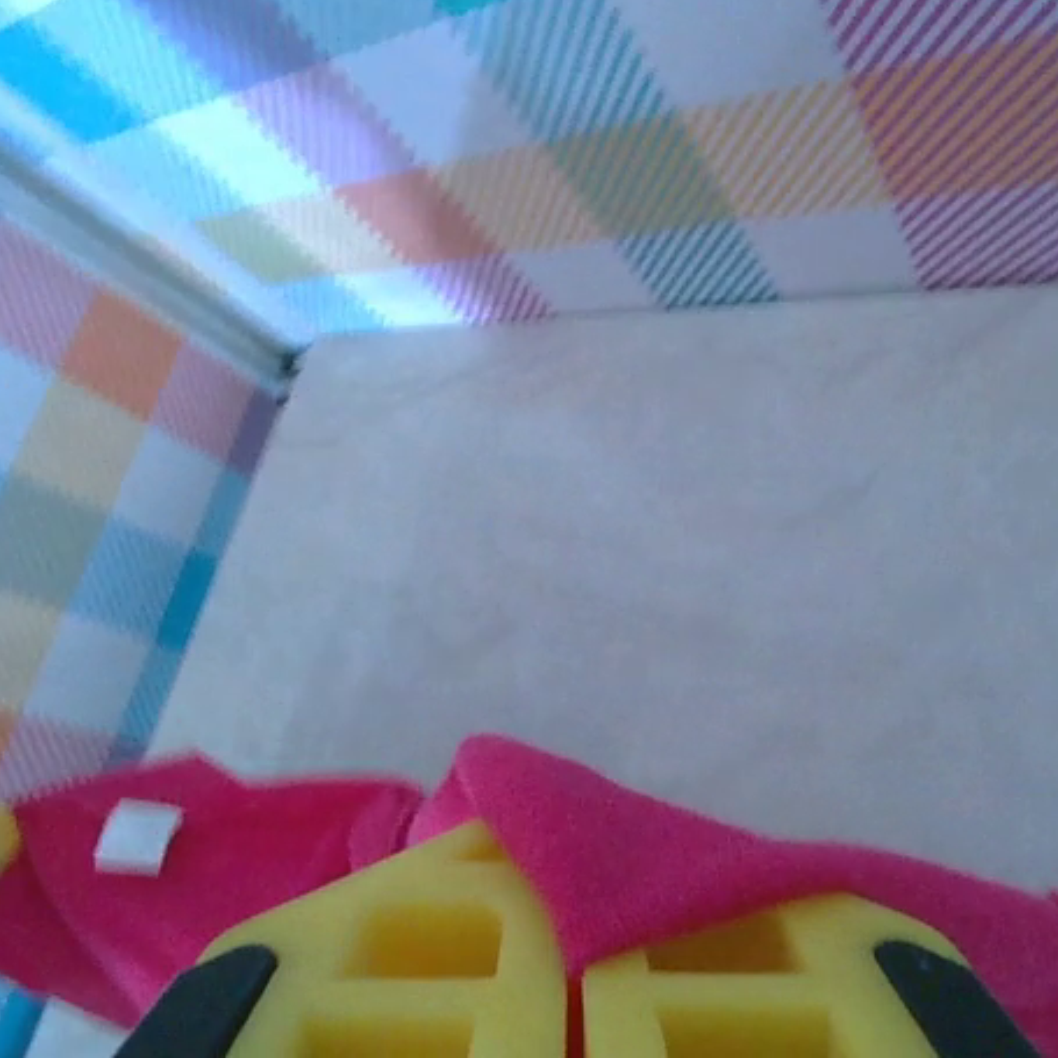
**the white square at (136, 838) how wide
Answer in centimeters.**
3.1 centimeters

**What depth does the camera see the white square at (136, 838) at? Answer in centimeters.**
40.6 centimeters

